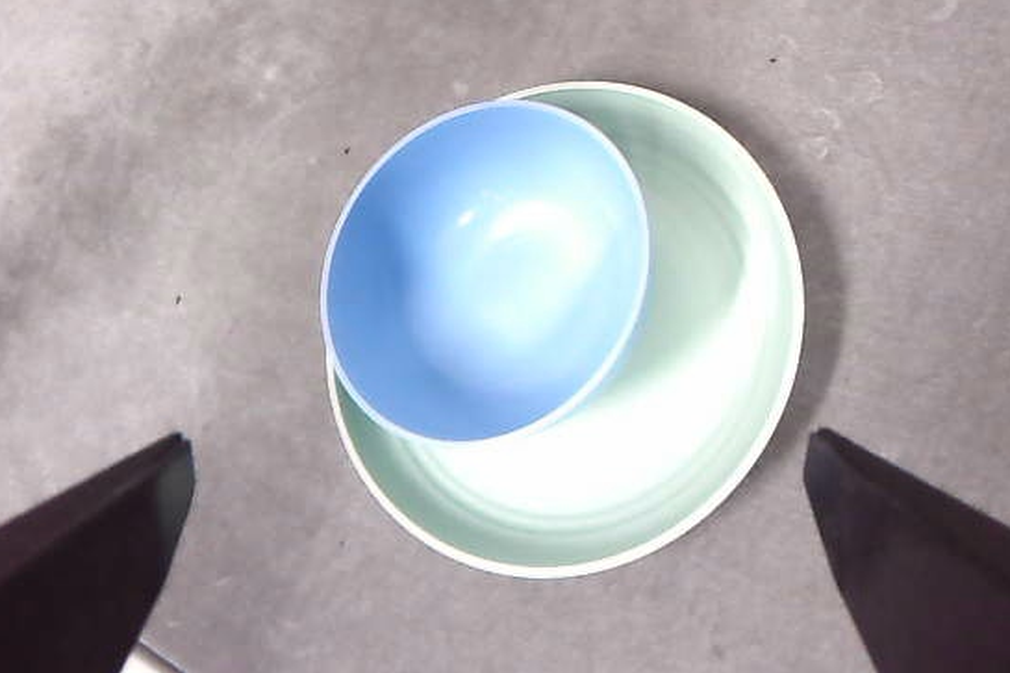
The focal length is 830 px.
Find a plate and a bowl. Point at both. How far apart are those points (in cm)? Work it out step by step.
Plate: pixel (707, 427), depth ≈ 31.3 cm
Bowl: pixel (486, 269), depth ≈ 37.3 cm
Gap across the image ≈ 10.2 cm
Depth gap = 37.3 - 31.3 = 6.0 cm
Straight-line distance = √(gap across the image² + depth gap²) = √(10.2² + 6.0²) = 11.8 cm
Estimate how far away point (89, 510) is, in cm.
9.7
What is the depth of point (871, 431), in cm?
29.4
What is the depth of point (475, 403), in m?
0.333
